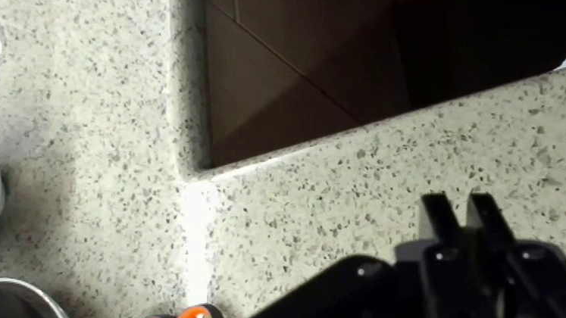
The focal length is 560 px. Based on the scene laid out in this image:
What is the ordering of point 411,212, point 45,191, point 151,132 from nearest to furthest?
point 411,212, point 151,132, point 45,191

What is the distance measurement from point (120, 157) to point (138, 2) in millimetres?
132

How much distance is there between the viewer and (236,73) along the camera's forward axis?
0.516 metres

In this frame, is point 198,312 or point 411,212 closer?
point 411,212

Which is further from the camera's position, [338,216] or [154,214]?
[154,214]

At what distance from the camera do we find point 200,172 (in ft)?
1.336

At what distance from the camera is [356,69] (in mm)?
869

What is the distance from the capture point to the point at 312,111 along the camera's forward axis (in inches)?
25.77

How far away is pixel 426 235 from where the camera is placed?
14.5 cm

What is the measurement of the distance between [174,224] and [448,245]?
294 millimetres

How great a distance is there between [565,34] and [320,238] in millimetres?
981

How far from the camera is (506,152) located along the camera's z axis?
289 mm

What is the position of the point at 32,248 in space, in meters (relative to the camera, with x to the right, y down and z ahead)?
(-0.194, 0.071, 0.467)

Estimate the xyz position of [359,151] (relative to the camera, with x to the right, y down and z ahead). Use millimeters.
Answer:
(47, -5, 336)

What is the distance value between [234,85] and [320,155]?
0.592ft

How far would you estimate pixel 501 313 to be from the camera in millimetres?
123

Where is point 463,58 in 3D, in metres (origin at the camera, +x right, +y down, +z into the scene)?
(0.396, -0.222, 1.191)

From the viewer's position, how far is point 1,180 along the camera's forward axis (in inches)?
19.09

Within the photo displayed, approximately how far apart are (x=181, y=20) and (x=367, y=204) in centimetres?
22.8

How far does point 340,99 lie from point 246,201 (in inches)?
16.46

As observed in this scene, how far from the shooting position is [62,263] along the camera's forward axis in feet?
1.460

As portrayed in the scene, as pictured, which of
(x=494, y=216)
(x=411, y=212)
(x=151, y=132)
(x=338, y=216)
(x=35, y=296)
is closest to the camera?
(x=494, y=216)

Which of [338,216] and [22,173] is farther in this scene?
[22,173]
